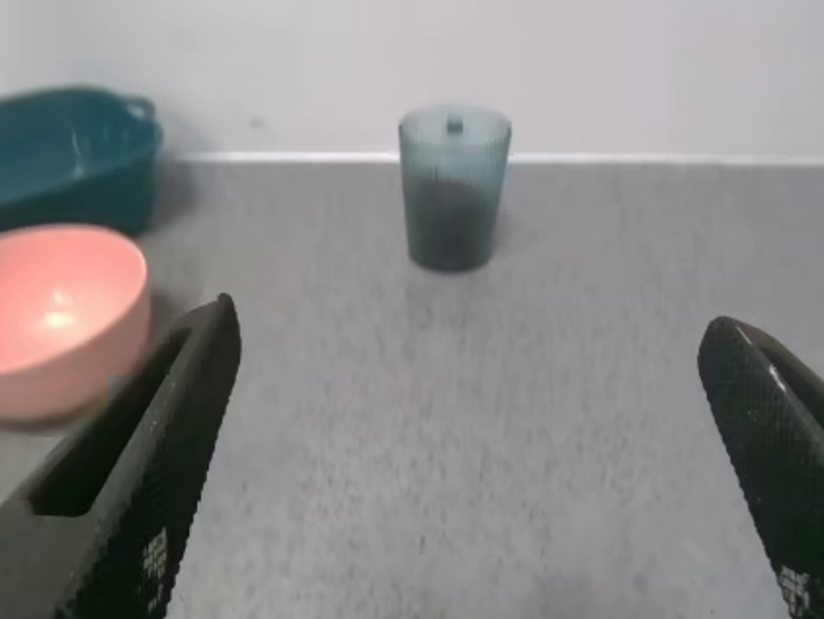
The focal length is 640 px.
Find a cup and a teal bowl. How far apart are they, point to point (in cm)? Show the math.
Cup: pixel (453, 188), depth ≈ 46.4 cm
Teal bowl: pixel (14, 165), depth ≈ 59.7 cm
Offset across the image ≈ 41.3 cm
Depth offset = 59.7 - 46.4 = 13.3 cm
Straight-line distance = √(offset across the image² + depth offset²) = √(41.3² + 13.3²) = 43.4 cm
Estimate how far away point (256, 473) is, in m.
0.368
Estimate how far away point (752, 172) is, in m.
0.665
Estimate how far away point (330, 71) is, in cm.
62.0
